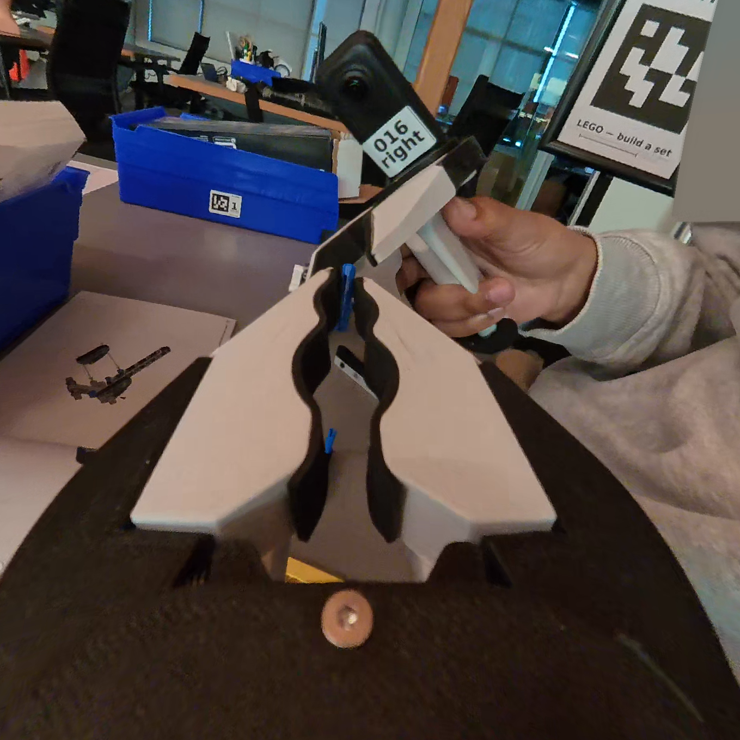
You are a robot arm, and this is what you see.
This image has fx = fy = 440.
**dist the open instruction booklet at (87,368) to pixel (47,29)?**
4.213 metres

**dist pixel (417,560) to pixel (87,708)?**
0.209 metres

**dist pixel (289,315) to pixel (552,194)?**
4.159 metres

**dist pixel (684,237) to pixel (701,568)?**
0.500 metres

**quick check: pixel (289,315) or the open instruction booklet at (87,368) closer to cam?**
pixel (289,315)

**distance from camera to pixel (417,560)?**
0.240 metres

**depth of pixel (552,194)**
3.642 metres

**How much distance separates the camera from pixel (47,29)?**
2.857 metres

